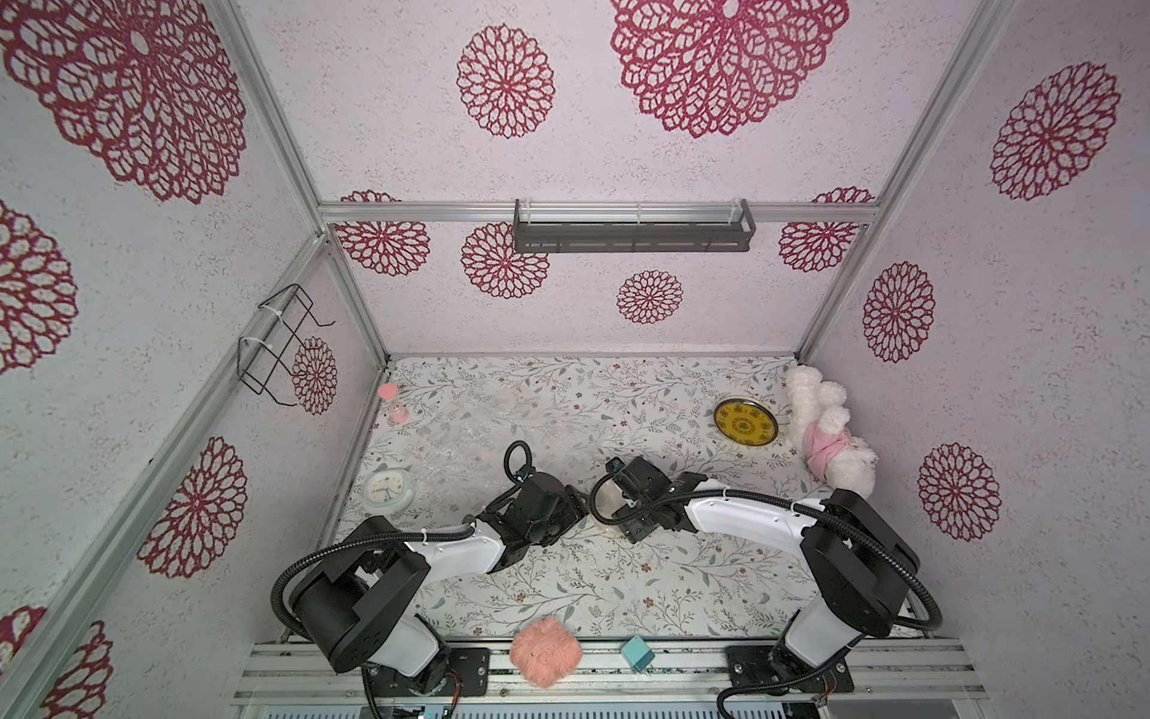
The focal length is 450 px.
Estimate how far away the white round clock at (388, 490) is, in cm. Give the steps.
Actual size ≈ 11.2 cm
Edge pixels: (362, 490), (413, 490)
Size in the image = 413 − 362 = 51 px
Depth = focal length × actual size ÷ size in the image = 450 × 11.2 ÷ 51 = 98.8 cm
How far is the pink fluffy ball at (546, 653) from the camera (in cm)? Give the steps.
Actual size ≈ 11.7 cm
Edge pixels: (511, 653), (582, 653)
Size in the image = 582 − 511 = 71 px
Depth = focal length × actual size ÷ size in the image = 450 × 11.7 ÷ 71 = 74.2 cm
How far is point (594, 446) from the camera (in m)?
1.050
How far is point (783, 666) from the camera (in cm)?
66.0
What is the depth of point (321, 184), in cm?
91.2
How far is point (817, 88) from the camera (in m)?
0.791
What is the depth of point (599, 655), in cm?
78.4
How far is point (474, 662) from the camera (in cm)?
76.3
